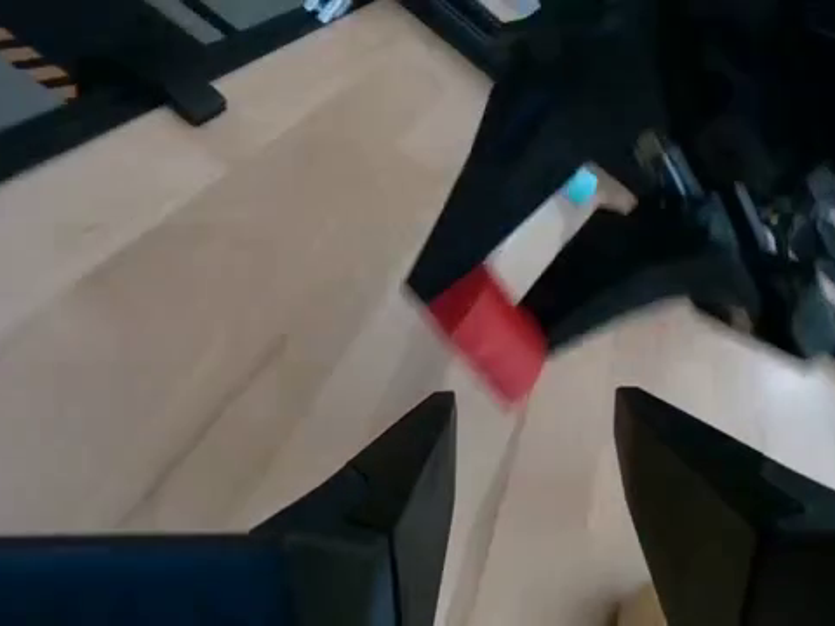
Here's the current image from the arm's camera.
The horizontal offset in the image from the tool tip to the red block is 0.6cm left.
Along the gripper's pointing direction, the red block lies ahead of the fingertips by 3.7cm.
